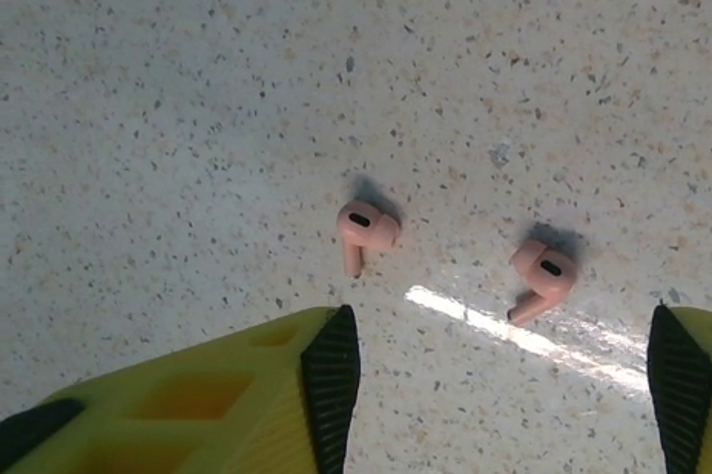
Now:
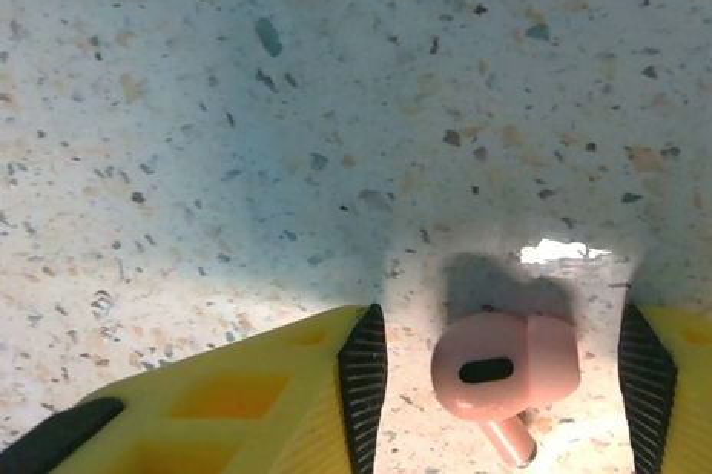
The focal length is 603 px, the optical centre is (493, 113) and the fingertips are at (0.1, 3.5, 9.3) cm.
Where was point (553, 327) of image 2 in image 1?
[392, 222]
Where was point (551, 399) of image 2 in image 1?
[377, 247]
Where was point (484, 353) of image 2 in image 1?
[361, 212]
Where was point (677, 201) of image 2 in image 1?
[458, 195]
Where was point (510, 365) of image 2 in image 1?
[368, 223]
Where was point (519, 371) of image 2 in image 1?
[370, 228]
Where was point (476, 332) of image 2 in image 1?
[363, 206]
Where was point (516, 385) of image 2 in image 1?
[367, 232]
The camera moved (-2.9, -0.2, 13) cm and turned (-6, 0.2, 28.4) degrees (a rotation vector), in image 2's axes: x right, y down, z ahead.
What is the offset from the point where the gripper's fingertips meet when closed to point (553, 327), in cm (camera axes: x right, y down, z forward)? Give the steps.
In image 1: (392, 222)
Lens distortion: small
Without the rotation = (392, 222) rotated by (6, -0.2, -28.4) degrees = (439, 195)
Disparity in y = 195 - 327 = -132 px
Pixels from centre = 195 - 113 = 82 px
Depth = (focal length * move down - pixels from centre * move ahead) / disparity = (603 * (-0.2) - 82 * 13) / (-132) = (-120.6 - 1066) / (-132) = -1186.6 / (-132) = 9.0 cm
Right of the camera = (x - centre x) * depth / focal length = (553 - 493) * 9.0 / 603 = 0.9 cm
Down from the camera = (y - centre y) * depth / focal length = (327 - 113) * 9.0 / 603 = 3.2 cm
Offset = (right, down, depth) - fingertips = (0.9, 3.2, 9.0) - (0.1, 3.5, 9.3) = (0.8, -0.3, -0.3) cm
Would closing now pinch that exact spot? yes
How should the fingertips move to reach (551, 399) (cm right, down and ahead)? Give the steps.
In image 1: (377, 247)
Lens distortion: small
Without the rotation = (377, 247) rotated by (6, -0.2, -28.4) degrees = (438, 223)
Disparity in y = 223 - 399 = -176 px
Pixels from centre = 223 - 113 = 110 px
Depth = (focal length * move down - pixels from centre * move ahead) / disparity = (603 * (-0.2) - 110 * 13) / (-176) = (-120.6 - 1430) / (-176) = -1550.6 / (-176) = 8.8 cm
Right of the camera = (x - centre x) * depth / focal length = (551 - 493) * 8.8 / 603 = 0.8 cm
Down from the camera = (y - centre y) * depth / focal length = (399 - 113) * 8.8 / 603 = 4.2 cm
Offset = (right, down, depth) - fingertips = (0.8, 4.2, 8.8) - (0.1, 3.5, 9.3) = (0.7, 0.7, -0.5) cm
Would closing now pinch that exact spot? yes
